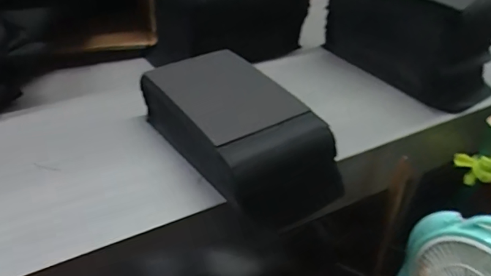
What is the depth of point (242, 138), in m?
0.57
